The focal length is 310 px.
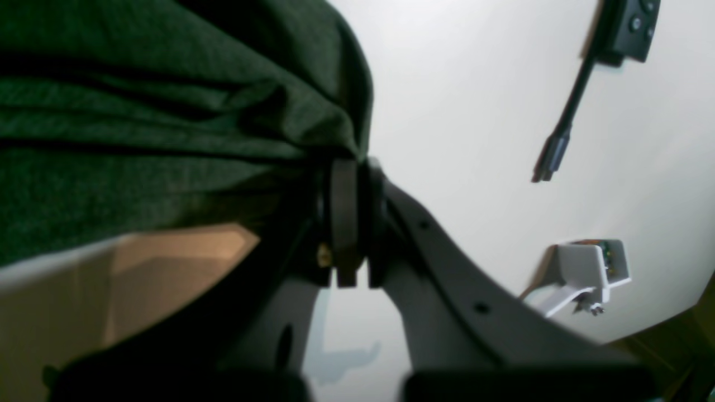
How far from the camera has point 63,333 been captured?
115mm

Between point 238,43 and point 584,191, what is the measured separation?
253 millimetres

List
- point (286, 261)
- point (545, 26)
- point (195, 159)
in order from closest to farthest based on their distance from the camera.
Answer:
1. point (286, 261)
2. point (195, 159)
3. point (545, 26)

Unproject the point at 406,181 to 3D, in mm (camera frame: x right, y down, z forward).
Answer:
(25, -10, 156)

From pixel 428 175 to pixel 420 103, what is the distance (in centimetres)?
3.7

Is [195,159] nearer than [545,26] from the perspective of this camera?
Yes

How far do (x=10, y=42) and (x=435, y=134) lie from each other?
14.9 centimetres

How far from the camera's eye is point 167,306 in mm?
119

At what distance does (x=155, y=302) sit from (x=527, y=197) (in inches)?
8.43

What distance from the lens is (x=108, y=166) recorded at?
0.313 ft

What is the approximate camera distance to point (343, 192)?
0.095m

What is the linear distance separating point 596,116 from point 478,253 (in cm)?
12.0

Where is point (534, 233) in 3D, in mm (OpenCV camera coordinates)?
(130, 24, 225)

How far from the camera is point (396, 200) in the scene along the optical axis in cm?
9.3

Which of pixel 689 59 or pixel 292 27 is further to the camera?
pixel 689 59

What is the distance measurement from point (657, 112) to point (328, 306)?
0.931 ft

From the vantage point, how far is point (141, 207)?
102 mm

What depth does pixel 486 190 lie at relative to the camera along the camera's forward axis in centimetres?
18.5

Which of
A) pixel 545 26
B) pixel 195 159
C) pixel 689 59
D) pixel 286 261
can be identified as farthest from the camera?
pixel 689 59

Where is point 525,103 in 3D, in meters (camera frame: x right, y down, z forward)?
(0.094, -0.055, 0.172)

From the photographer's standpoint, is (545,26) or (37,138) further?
(545,26)

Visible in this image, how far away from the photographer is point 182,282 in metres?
0.118

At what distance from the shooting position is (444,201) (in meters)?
0.173
